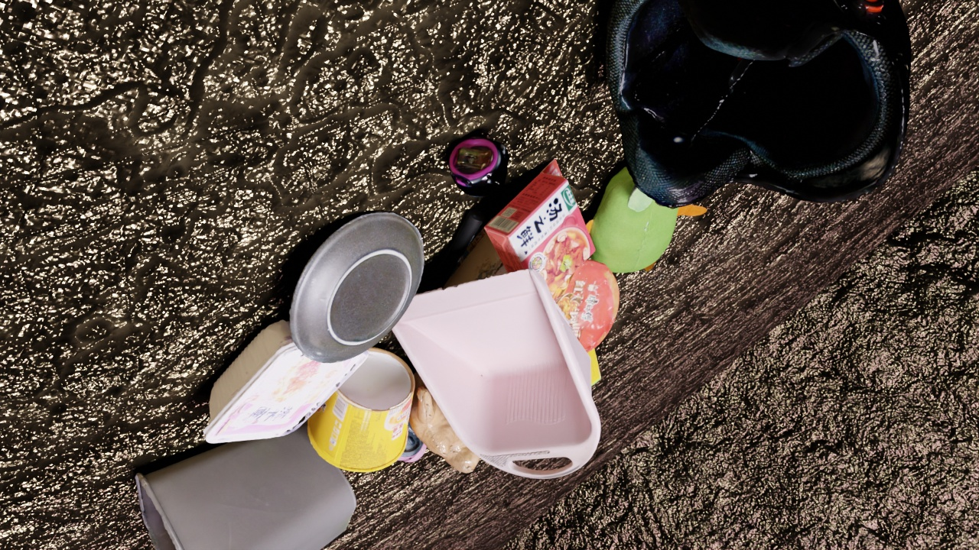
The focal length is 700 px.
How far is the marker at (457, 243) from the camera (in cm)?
84.3
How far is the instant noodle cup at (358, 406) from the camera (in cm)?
91.8
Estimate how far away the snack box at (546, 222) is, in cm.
81.5
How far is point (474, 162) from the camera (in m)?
0.672
